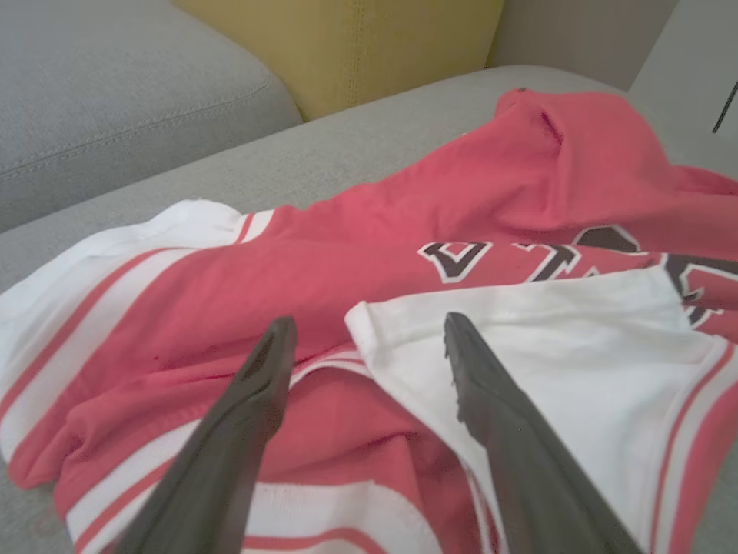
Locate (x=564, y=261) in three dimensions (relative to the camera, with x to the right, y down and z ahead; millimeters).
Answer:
(78, -6, 149)

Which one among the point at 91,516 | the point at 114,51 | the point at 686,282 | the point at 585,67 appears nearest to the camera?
the point at 91,516

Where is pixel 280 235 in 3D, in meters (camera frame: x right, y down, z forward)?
(-0.041, -0.019, 0.178)

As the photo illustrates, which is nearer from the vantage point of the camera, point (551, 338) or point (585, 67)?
point (551, 338)

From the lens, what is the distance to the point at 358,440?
11.5 cm

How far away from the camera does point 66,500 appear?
10.6 cm

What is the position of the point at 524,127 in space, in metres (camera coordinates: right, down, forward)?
(0.092, -0.088, 0.223)

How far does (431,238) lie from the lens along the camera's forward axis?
0.191m

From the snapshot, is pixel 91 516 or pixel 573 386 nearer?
pixel 91 516

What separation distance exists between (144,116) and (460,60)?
0.419m

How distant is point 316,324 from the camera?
0.432 ft

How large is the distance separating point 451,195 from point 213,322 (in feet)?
0.456

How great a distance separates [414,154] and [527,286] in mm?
166

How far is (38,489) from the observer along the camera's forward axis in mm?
112

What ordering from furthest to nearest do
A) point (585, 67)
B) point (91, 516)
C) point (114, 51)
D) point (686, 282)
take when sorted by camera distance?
1. point (585, 67)
2. point (114, 51)
3. point (686, 282)
4. point (91, 516)

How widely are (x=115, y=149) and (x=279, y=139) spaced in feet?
0.538

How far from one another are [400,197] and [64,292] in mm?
158

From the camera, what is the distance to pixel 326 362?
0.127m

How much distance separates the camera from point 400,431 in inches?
4.57

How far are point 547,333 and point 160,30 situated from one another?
56.0cm

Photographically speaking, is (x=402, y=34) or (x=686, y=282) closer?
(x=686, y=282)

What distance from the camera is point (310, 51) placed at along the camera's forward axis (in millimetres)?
462

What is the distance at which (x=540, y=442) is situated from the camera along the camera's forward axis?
0.065m
